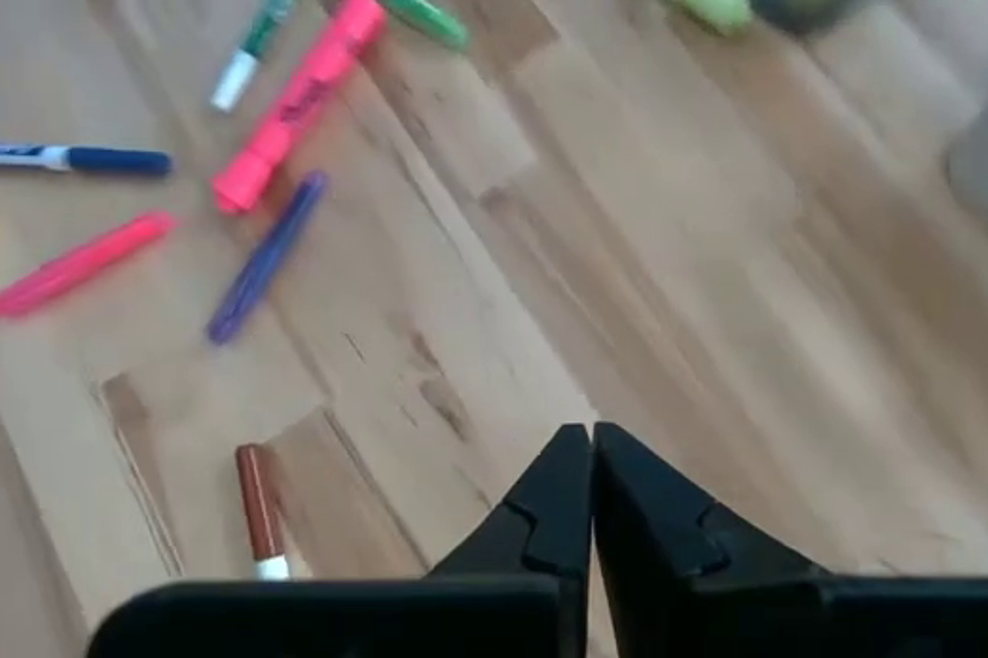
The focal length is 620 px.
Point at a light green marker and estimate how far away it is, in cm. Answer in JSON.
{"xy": [245, 63], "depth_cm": 29.3}
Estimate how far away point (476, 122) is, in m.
0.287
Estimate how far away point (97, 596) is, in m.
0.249
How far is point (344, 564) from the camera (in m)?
0.247
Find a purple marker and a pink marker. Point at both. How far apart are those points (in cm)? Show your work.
Purple marker: pixel (253, 281), depth ~ 26.9 cm
Pink marker: pixel (76, 266), depth ~ 27.5 cm
Difference in the image plane ~ 8.4 cm
Depth difference = 27.5 - 26.9 = 0.6 cm
Total distance = sqrt(difference in the image plane**2 + depth difference**2) = sqrt(8.4**2 + 0.6**2) = 8.4 cm
